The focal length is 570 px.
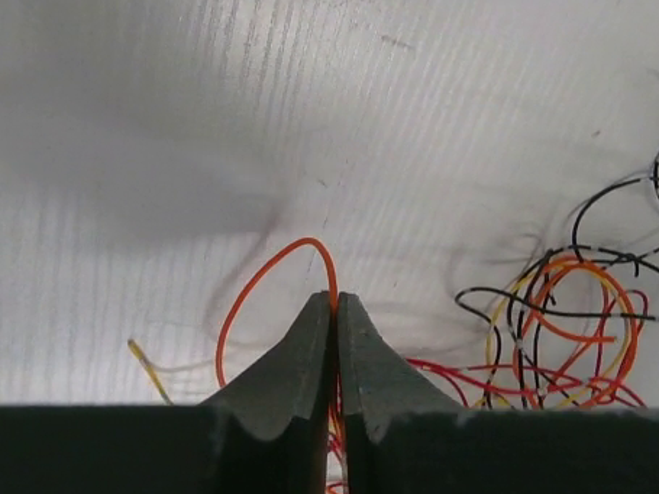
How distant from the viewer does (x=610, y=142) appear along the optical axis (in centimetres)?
19.2

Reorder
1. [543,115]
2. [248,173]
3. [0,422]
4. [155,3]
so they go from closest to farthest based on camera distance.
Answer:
1. [0,422]
2. [155,3]
3. [248,173]
4. [543,115]

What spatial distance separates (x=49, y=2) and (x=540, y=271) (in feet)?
0.565

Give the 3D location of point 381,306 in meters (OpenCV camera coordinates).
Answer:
(0.016, 0.020, 0.189)

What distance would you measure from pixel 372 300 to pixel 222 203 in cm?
6.2

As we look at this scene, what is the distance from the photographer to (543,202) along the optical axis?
19.2 cm

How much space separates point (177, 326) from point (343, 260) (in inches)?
2.10

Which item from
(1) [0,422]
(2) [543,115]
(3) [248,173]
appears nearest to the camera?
(1) [0,422]

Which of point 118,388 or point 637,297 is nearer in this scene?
point 118,388

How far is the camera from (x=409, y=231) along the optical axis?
0.585 feet

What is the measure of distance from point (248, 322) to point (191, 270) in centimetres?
2.6

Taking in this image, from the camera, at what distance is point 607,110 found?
0.606ft

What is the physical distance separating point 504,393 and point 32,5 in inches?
8.01

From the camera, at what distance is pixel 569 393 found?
242mm

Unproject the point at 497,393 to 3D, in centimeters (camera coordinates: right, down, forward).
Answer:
(6.6, 5.9, 22.6)

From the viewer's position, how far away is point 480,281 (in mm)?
199

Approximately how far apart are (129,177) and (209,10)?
0.045 m

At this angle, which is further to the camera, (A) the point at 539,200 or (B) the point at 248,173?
(A) the point at 539,200

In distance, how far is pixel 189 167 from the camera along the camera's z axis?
0.479 ft

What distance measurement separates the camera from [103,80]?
13.0cm

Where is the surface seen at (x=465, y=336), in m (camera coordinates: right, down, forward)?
(0.049, 0.033, 0.209)

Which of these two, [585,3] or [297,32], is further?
[585,3]

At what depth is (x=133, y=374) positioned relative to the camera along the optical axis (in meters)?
0.170
